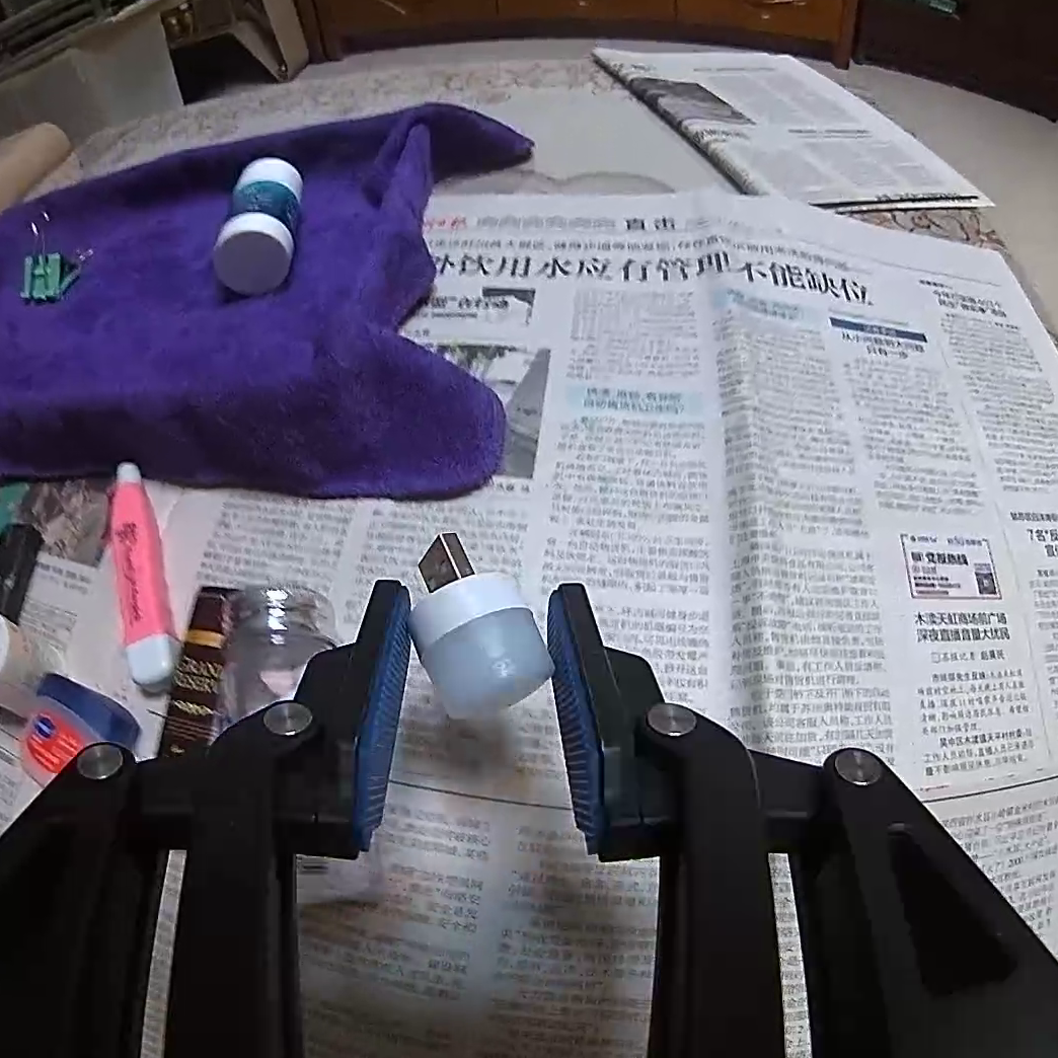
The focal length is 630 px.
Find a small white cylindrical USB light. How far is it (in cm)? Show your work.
Pixel: (474, 631)
Endpoints: (417, 648), (522, 597)
Size in the image = sqrt((522 - 417)^2 + (648 - 597)^2) = 117 px
Real size ≈ 2.1 cm
Distance from the camera = focal length * real size / size in the image = 630 * 2.1 / 117 = 11.3 cm
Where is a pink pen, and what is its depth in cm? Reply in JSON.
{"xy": [137, 545], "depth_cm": 18.2}
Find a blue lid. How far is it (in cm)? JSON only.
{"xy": [102, 714], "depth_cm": 14.2}
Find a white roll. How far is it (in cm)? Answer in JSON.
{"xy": [1, 664], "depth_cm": 13.9}
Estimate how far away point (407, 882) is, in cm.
12.6
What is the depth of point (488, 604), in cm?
10.8
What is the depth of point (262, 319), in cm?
25.6
